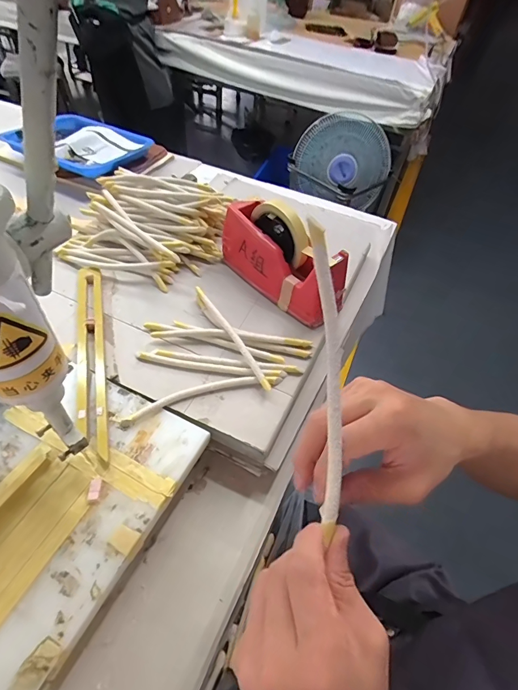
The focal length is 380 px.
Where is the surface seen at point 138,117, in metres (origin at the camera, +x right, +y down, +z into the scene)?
(-0.552, -1.042, 1.734)

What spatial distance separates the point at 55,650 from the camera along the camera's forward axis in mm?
293

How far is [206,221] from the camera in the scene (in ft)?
1.961

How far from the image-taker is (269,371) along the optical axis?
466 mm

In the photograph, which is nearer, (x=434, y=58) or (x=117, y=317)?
(x=117, y=317)

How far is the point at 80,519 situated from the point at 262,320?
317 millimetres

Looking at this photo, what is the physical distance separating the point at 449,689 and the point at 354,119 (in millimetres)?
1705

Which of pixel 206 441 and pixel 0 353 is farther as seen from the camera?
pixel 206 441

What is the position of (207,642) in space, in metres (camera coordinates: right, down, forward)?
(-0.048, 0.276, 0.350)

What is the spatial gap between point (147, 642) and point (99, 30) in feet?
6.287

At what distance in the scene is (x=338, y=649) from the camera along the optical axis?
18.6 cm

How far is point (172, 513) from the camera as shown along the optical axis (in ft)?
1.376

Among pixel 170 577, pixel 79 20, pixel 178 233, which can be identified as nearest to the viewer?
pixel 170 577

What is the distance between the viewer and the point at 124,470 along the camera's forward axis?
0.385 m

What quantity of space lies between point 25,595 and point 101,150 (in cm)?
83.9

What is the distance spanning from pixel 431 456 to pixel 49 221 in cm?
32.5

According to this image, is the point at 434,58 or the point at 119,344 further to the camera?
the point at 434,58

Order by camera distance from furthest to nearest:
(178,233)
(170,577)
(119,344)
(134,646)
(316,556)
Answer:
(178,233) > (119,344) > (170,577) > (134,646) > (316,556)

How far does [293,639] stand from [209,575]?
219 mm

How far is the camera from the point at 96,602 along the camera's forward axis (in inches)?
12.44

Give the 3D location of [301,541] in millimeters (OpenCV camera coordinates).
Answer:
(25, 118, 226)

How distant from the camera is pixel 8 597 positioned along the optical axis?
312 mm

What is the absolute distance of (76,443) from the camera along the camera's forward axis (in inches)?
13.87
